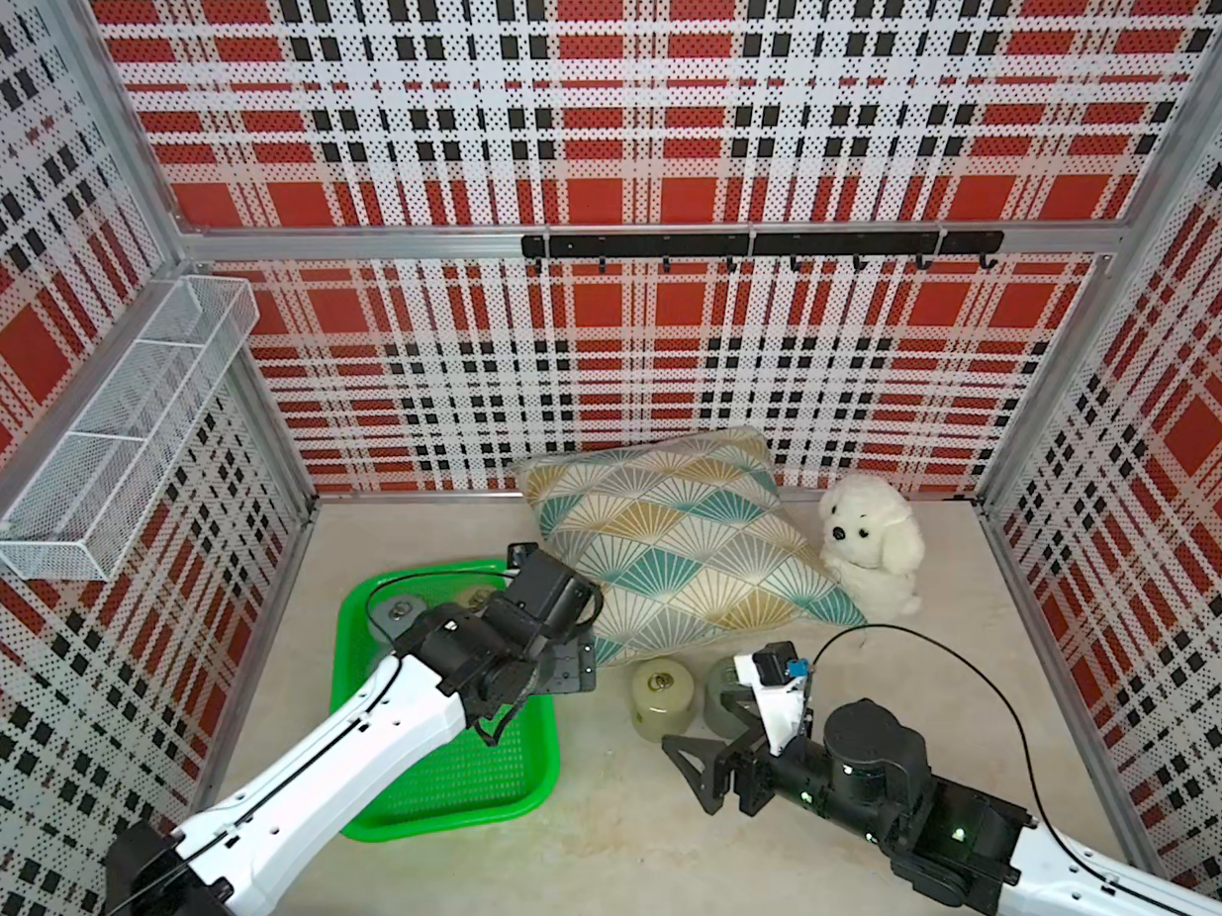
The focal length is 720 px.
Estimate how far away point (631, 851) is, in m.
0.871
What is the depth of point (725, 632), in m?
0.951
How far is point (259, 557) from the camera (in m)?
1.147
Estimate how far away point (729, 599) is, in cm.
93.7
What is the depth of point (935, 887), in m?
0.537
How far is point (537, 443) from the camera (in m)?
1.227
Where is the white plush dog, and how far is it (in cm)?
(872, 540), 93.8 cm
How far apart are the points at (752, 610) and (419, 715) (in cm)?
55.7
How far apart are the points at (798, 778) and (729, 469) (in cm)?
54.5
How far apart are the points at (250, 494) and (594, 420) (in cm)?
55.1
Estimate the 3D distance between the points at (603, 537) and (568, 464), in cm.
17.2
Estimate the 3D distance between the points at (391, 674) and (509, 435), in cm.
76.9
